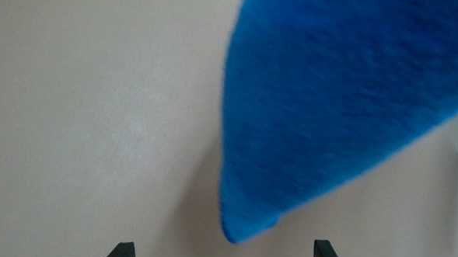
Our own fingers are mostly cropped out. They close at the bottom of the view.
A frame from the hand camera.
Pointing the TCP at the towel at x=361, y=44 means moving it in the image up.
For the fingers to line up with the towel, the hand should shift 6.3 cm to the right.
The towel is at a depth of 13.5 cm.
